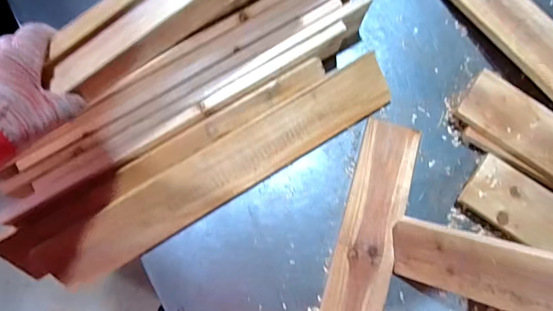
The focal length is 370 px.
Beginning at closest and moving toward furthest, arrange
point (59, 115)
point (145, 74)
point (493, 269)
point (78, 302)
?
1. point (59, 115)
2. point (493, 269)
3. point (145, 74)
4. point (78, 302)

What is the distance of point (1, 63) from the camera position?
0.937 feet

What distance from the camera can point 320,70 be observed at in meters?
0.503

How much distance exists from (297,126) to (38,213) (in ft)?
1.119

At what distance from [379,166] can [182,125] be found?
0.901 ft

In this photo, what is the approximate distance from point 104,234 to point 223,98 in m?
0.232

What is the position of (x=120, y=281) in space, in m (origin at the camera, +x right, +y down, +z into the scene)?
(-0.504, 0.408, 1.206)

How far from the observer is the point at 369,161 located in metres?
0.524

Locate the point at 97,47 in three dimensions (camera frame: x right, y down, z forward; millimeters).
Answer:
(-160, -97, 333)

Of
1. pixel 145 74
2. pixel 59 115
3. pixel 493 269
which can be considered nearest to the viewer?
pixel 59 115

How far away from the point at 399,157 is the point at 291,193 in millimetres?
160

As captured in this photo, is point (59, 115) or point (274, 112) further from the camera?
point (274, 112)

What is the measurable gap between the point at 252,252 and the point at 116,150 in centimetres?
22.5

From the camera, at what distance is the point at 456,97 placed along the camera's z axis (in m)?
0.555

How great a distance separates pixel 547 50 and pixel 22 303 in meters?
1.483

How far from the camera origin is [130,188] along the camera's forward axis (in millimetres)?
472

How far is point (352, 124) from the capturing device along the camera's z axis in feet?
1.790

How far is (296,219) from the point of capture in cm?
52.3

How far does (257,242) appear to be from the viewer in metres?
0.519

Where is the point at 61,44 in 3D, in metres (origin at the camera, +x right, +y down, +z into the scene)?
(-0.188, -0.097, 0.327)

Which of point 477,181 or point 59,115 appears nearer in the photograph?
point 59,115

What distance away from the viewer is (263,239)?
0.518 metres

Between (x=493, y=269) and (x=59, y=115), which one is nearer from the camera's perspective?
(x=59, y=115)
